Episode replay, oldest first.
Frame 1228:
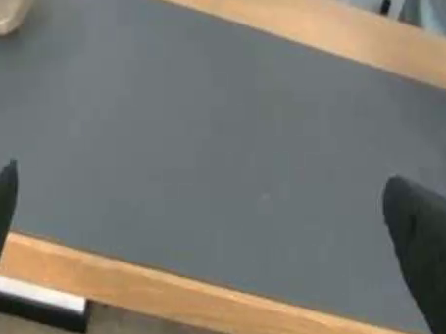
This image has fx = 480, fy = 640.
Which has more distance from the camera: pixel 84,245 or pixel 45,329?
pixel 45,329
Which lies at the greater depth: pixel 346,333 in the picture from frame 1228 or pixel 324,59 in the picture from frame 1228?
pixel 324,59 in the picture from frame 1228
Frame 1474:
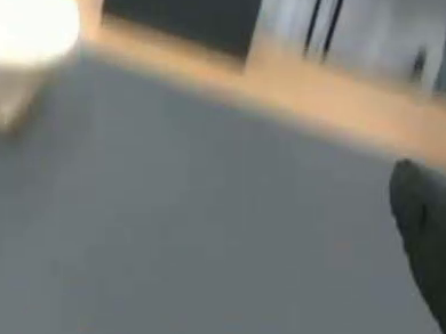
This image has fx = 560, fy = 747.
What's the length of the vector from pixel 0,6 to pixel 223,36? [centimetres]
about 32.2 centimeters
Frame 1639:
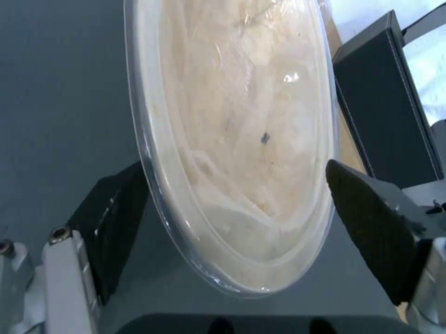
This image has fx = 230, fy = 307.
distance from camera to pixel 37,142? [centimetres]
about 10.4 centimeters
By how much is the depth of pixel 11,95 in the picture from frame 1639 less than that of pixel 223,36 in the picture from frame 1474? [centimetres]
63.8 centimeters
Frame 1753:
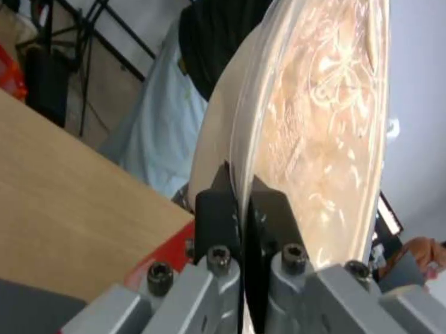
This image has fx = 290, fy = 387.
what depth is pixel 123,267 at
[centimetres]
about 51.8 centimeters
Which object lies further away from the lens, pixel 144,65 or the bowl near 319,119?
pixel 144,65
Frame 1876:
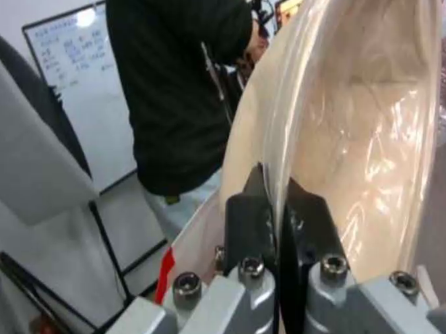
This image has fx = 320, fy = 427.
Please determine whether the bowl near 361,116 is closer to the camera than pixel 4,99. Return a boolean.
true
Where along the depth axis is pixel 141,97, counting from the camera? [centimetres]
about 98.9 centimeters
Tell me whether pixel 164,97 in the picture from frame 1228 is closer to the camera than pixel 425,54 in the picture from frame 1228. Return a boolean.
true
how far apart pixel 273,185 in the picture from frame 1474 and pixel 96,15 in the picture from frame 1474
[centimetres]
about 33.6 centimeters
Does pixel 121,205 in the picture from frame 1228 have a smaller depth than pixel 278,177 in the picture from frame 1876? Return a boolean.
false
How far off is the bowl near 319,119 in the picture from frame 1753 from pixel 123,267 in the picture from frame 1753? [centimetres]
about 43.7 centimeters
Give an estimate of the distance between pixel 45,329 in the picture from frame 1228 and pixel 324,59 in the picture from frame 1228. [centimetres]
about 98.4 centimeters
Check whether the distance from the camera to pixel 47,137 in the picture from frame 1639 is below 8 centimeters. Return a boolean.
false
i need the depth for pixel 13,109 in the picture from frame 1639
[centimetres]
about 10.1 centimeters
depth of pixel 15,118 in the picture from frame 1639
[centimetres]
about 10.0 centimeters
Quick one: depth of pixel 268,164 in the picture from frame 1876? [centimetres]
about 13.5 centimeters
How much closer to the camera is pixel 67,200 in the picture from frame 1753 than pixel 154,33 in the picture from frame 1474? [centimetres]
24.3 centimeters
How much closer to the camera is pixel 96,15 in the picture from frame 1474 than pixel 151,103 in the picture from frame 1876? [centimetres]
25.9 centimeters
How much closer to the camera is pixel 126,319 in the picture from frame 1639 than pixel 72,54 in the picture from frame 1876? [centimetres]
223.2 centimeters
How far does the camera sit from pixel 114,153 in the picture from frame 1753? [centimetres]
about 116.3 centimeters
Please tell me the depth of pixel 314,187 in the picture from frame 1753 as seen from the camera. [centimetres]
about 19.1 centimeters
